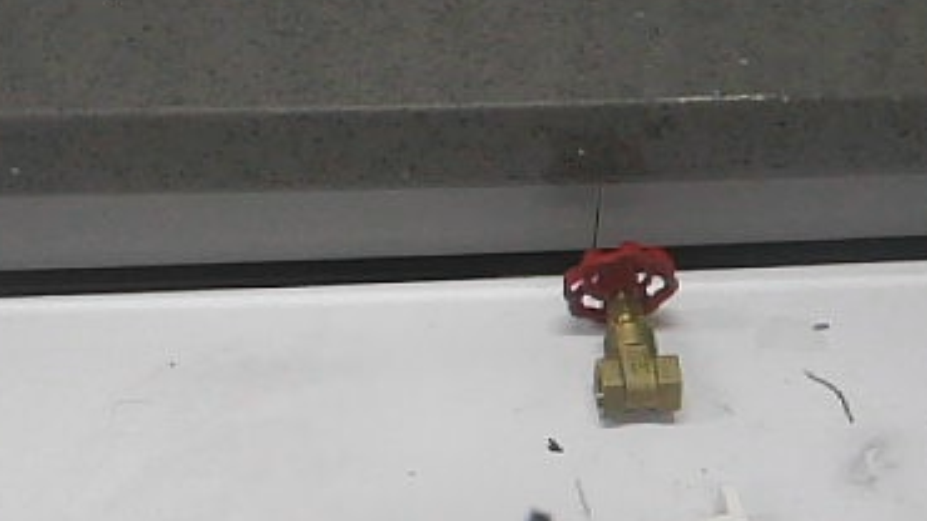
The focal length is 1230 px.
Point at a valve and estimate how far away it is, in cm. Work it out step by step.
Position in the image: (620, 284)
Opposite edges: (618, 249), (631, 412)
Size in the image = sqrt((631 - 618)^2 + (412 - 249)^2) = 164 px
Actual size ≈ 7.1 cm
Distance from the camera = focal length * actual size / size in the image = 1230 * 7.1 / 164 = 53.2 cm
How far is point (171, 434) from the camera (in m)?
0.510
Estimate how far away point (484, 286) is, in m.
0.586
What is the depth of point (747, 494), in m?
0.489
